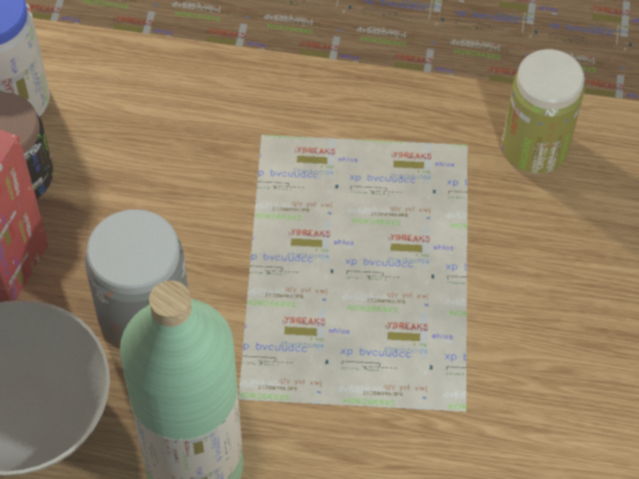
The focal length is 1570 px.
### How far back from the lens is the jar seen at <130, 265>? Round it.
1.4m.

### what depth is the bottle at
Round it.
1.2m.

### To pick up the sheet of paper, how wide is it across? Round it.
0.2m.

